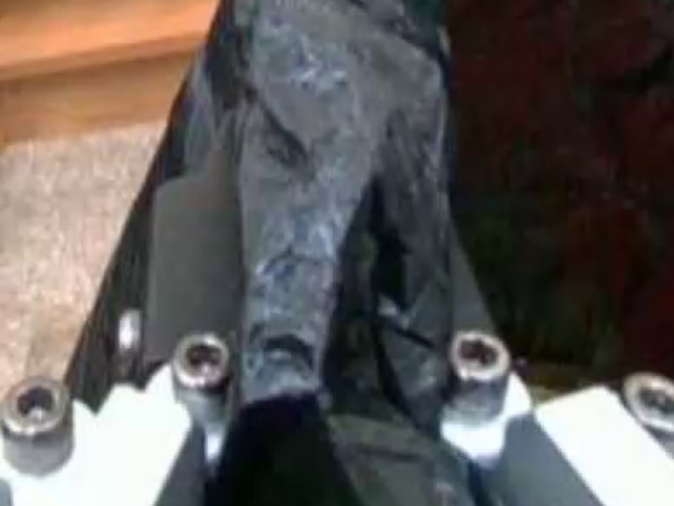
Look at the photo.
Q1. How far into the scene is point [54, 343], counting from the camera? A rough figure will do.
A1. Roughly 0.58 m

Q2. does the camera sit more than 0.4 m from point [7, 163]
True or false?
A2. True

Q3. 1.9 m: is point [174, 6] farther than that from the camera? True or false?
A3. False

